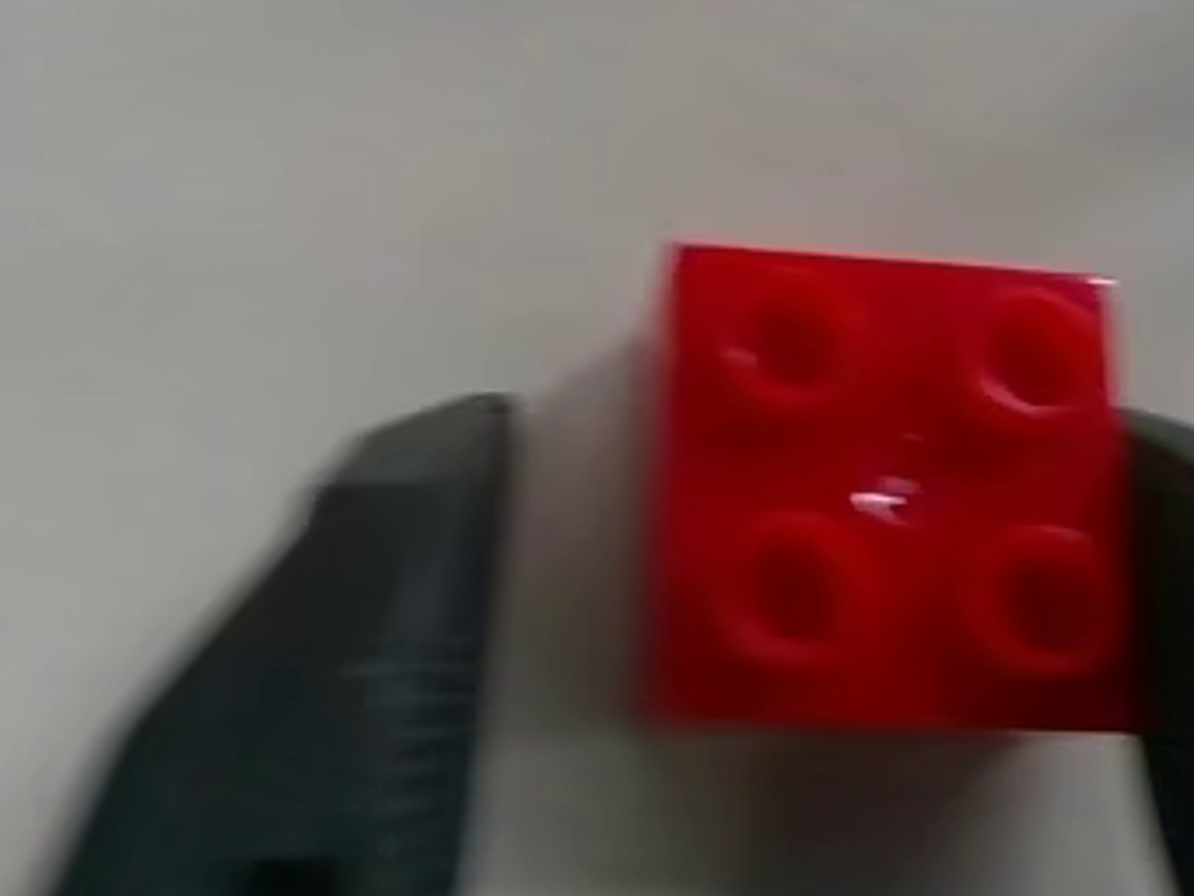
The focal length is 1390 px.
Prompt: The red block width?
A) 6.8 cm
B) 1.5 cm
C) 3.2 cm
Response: C

